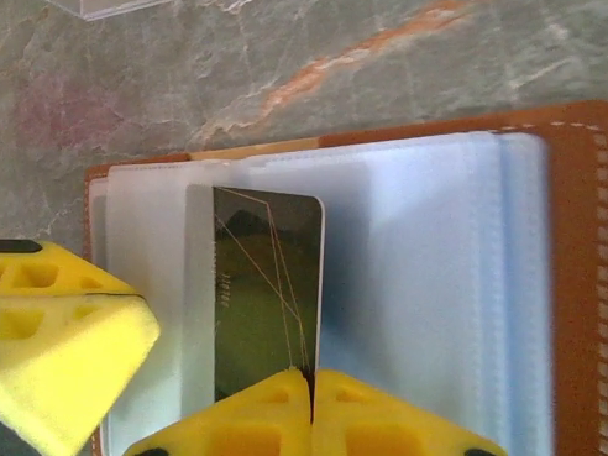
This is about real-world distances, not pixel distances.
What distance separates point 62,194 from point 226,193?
0.346 ft

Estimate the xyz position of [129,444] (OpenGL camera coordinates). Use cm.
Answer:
(-5.3, -6.6, -15.0)

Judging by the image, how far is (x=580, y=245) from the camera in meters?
0.076

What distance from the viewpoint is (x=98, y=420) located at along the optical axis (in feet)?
0.393

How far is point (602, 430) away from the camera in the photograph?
0.249ft

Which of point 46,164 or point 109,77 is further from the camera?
point 46,164

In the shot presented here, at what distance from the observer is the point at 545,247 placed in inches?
3.12

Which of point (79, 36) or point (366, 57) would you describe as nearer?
point (366, 57)

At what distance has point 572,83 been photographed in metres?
0.079

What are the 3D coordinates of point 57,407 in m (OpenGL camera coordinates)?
(-0.055, -0.040, -0.110)

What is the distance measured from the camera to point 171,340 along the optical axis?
13.6cm

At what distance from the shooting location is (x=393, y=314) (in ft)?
0.312

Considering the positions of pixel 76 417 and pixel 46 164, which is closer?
pixel 76 417

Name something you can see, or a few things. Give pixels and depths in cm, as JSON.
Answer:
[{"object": "dark card", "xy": [261, 293], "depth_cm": 10.4}]

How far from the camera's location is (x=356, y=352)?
0.100 metres

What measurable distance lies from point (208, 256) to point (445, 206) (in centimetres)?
6.1

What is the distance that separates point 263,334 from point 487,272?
48 mm
